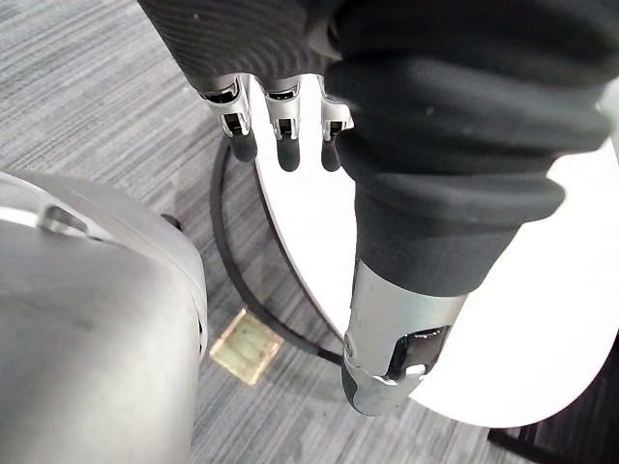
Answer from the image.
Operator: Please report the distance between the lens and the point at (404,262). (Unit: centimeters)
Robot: Roughly 7.1 cm
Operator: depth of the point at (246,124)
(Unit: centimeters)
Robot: Roughly 15.2 cm
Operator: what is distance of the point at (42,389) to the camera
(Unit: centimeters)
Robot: Roughly 7.0 cm
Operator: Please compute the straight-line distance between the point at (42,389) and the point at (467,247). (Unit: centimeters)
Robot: Roughly 10.7 cm
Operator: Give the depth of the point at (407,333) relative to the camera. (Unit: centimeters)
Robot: Roughly 8.4 cm
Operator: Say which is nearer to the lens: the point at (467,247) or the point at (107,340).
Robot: The point at (467,247)
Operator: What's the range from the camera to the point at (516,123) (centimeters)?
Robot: Roughly 5.0 cm
